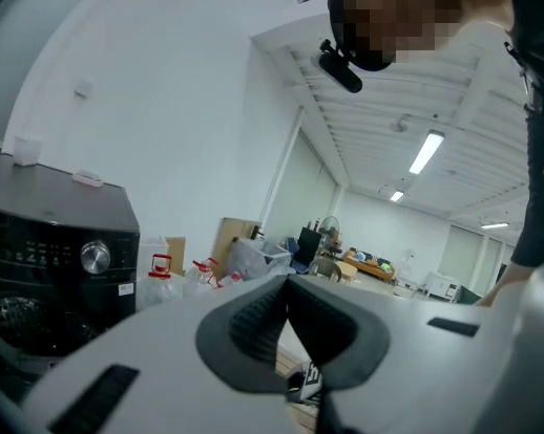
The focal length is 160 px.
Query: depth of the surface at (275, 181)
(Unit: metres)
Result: 2.007 m.
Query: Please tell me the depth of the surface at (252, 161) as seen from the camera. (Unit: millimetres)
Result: 1604 mm.
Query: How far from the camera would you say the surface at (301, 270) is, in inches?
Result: 96.6 in.
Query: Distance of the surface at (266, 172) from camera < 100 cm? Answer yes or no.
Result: No.
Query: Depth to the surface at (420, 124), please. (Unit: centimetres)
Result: 133.2 cm.
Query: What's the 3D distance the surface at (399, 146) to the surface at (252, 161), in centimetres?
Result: 246.6 cm.
